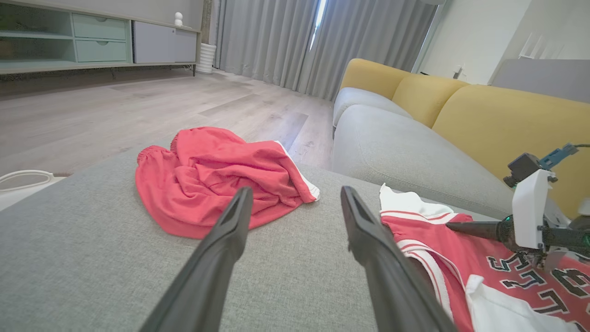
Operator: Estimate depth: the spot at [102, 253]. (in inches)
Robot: 7.4 inches
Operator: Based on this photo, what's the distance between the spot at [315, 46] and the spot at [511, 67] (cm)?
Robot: 247.8 centimeters
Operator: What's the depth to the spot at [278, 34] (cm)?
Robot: 325.0 centimeters
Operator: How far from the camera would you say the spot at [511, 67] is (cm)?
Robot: 136.8 centimeters
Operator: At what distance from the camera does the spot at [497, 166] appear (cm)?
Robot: 87.3 centimeters
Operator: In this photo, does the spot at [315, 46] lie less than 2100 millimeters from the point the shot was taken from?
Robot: no
